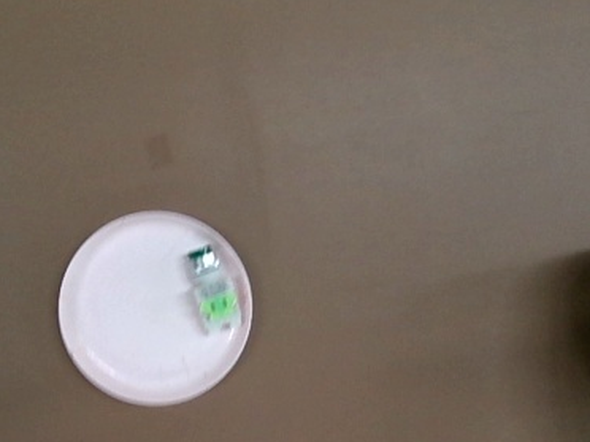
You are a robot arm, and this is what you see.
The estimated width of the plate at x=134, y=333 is 7.3 in.
